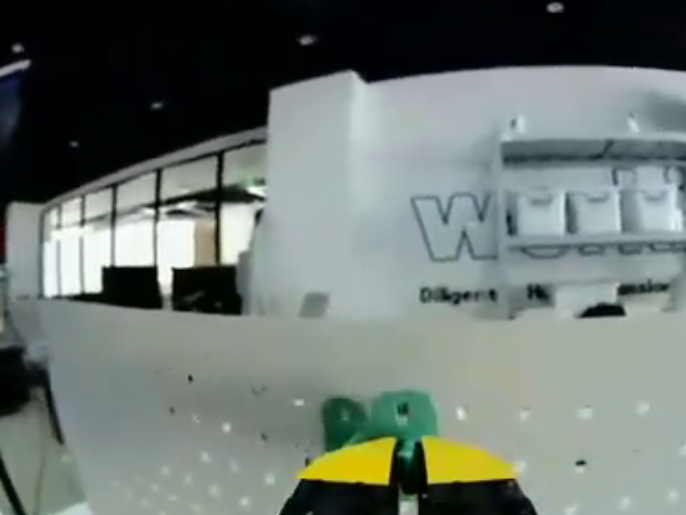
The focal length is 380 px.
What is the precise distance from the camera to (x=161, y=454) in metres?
0.229

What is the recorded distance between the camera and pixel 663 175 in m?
1.925

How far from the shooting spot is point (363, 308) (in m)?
2.678

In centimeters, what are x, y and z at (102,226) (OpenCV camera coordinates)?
(-351.7, -43.8, 481.1)

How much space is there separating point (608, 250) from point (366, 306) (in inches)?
67.14

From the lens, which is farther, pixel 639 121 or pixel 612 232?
pixel 639 121

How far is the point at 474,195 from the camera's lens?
2.507 metres

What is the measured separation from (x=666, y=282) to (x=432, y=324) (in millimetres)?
2660

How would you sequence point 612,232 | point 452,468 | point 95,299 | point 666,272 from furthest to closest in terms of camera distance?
1. point 95,299
2. point 666,272
3. point 612,232
4. point 452,468

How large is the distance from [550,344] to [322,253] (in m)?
2.549

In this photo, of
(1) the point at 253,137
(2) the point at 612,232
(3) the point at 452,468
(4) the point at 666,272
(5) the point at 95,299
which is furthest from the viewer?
(1) the point at 253,137

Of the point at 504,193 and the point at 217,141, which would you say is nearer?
the point at 504,193

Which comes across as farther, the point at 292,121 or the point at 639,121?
the point at 292,121

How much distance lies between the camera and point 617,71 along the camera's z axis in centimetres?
201.3

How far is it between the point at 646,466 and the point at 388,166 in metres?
2.775

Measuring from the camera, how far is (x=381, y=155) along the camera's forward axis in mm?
2799

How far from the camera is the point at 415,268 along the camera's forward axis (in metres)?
2.646

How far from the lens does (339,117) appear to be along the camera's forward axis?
8.782 feet

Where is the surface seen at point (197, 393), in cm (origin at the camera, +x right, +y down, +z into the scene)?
(-8.8, 7.9, 20.7)

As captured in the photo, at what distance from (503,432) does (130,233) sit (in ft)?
17.437

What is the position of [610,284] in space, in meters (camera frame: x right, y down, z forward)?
(1.573, 0.165, 1.890)

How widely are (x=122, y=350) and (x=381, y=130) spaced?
279.4cm

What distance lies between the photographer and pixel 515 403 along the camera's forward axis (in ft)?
0.446
